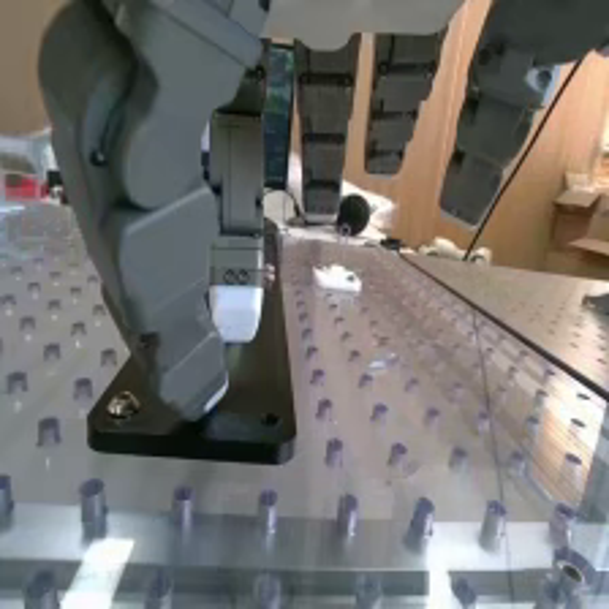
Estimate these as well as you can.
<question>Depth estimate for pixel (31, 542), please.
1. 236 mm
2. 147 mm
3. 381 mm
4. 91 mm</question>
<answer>4</answer>
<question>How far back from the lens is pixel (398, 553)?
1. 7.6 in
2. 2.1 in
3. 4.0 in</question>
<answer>3</answer>
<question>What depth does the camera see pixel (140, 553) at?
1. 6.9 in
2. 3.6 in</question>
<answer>2</answer>
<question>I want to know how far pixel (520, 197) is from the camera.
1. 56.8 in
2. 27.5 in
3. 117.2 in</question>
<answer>3</answer>
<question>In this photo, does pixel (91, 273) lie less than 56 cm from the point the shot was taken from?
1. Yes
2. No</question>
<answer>1</answer>
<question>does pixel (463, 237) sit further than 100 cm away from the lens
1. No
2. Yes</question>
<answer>2</answer>
